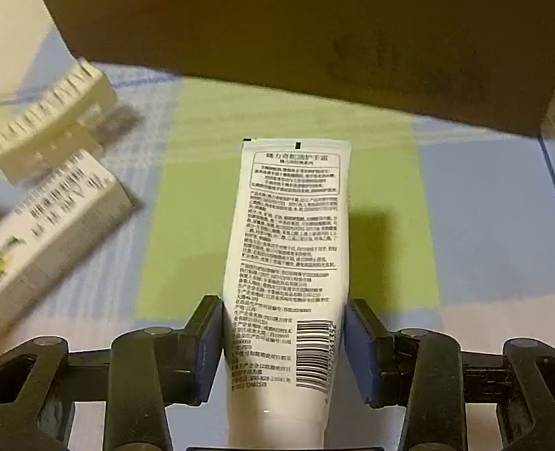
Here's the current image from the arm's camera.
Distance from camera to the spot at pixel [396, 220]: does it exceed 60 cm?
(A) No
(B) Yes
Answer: (A)
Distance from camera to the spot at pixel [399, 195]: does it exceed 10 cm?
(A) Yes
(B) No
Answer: (A)
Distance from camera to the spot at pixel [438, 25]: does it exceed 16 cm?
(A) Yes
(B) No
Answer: (A)
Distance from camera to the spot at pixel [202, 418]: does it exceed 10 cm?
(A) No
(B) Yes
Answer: (B)
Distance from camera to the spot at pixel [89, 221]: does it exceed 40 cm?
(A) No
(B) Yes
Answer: (A)
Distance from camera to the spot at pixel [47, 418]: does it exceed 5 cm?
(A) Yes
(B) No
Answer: (A)
